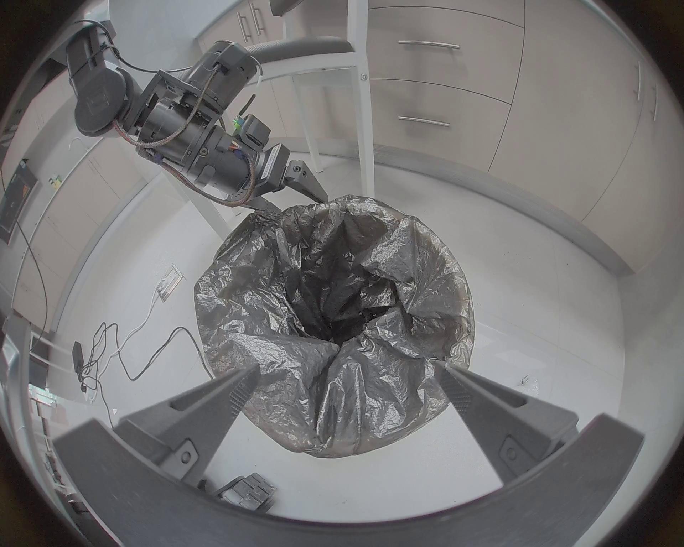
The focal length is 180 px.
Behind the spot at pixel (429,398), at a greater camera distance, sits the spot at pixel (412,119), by 12.7 inches.
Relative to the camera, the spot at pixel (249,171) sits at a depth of 6.3 inches.
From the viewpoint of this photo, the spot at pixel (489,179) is 18.6 inches away.
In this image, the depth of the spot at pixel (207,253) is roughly 21.5 inches.
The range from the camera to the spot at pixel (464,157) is 17.6 inches.
